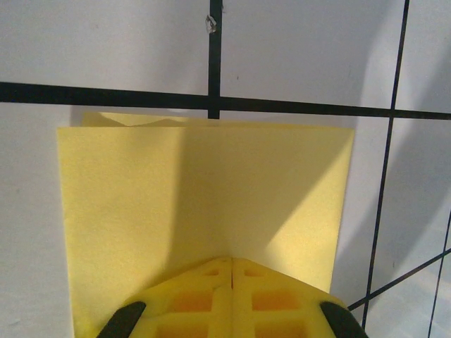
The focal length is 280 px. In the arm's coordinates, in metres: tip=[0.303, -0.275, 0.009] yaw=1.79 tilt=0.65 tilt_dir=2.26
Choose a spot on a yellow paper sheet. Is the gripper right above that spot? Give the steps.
Yellow paper sheet: pixel (163, 200)
Where the gripper would land: (227, 271)
Error right in the picture ≈ -0.022 m
Error up in the picture ≈ 0.030 m
Picture right, in the arm's axes = (cos(yaw), sin(yaw)) = (cos(1.79), sin(1.79)) = (-0.217, 0.976)
Picture up, in the arm's axes = (-sin(yaw), cos(yaw)) = (-0.976, -0.217)
Move = error right * picture right + error up * picture up = -0.022 * (-0.217, 0.976) + 0.030 * (-0.976, -0.217) = (-0.025, -0.028) m
Target = tip + move = (0.303, -0.275) + (-0.025, -0.028) = (0.278, -0.303) m
Distance to move = sqrt((-0.025)^2 + (-0.028)^2) = 0.038 m
Lined up (within 0.02 m)? 0.038 >= 0.02, so no
